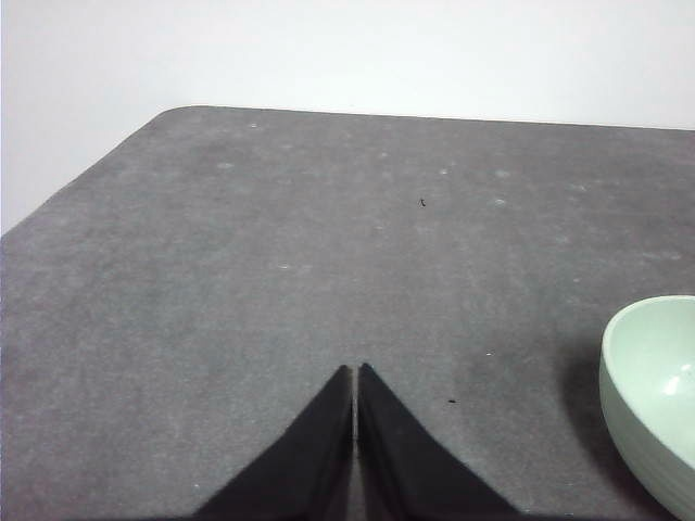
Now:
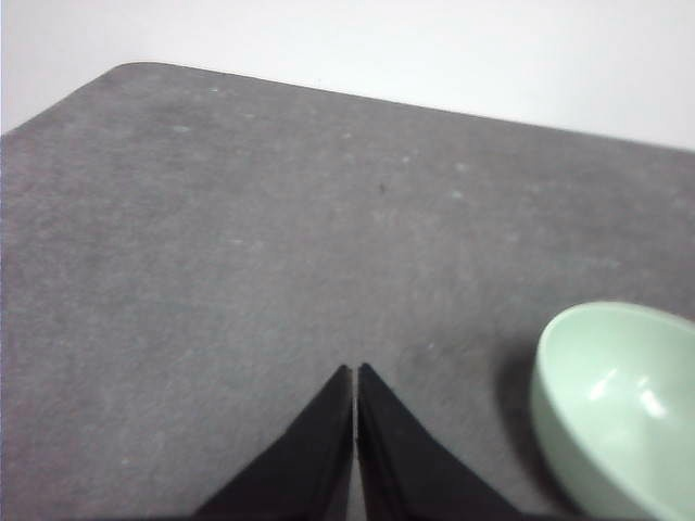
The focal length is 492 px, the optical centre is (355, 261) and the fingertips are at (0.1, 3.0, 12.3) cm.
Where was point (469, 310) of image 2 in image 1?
[525, 316]
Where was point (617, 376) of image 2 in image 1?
[691, 370]
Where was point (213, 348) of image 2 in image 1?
[271, 371]
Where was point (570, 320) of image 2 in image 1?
[633, 316]
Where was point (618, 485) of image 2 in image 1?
out of view
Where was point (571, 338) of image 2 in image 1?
[637, 334]
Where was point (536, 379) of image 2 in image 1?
[604, 378]
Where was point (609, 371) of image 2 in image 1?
[682, 366]
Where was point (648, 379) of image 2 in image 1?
out of view
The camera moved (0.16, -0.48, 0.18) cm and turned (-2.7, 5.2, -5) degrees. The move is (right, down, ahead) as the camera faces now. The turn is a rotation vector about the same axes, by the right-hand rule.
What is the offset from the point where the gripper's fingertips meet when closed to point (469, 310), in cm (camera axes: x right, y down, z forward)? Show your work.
In image 1: (525, 316)
Lens distortion: small
With the camera's turn undone = (525, 316) rotated by (2.7, -5.2, 5) degrees = (472, 304)
Parallax in y = 304 - 310 = -6 px, too small to triangulate
Depth ≈ 34.4 cm
Right of the camera = (x - centre x) × depth / focal length = (469 - 355) × 34.4 / 492 = 8.0 cm
Down from the camera = (y - centre y) × depth / focal length = (310 - 261) × 34.4 / 492 = 3.4 cm
From the fingertips = (right, down, depth) - fingertips = (8.0, 3.4, 34.4) - (0.1, 3.0, 12.3) = (7.9, 0.4, 22.1) cm
Between the fingers? no
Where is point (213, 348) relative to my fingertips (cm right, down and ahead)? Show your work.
In image 1: (271, 371)
Lens distortion: small
With the camera's turn undone = (271, 371) rotated by (2.7, -5.2, 5) degrees = (217, 339)
Parallax in y = 339 - 348 = -9 px, too small to triangulate
Depth ≈ 27.8 cm
Right of the camera = (x - centre x) × depth / focal length = (213 - 355) × 27.8 / 492 = -8.0 cm
Down from the camera = (y - centre y) × depth / focal length = (348 - 261) × 27.8 / 492 = 4.9 cm
From the fingertips = (right, down, depth) - fingertips = (-8.0, 4.9, 27.8) - (0.1, 3.0, 12.3) = (-8.1, 1.9, 15.5) cm
Between the fingers? no
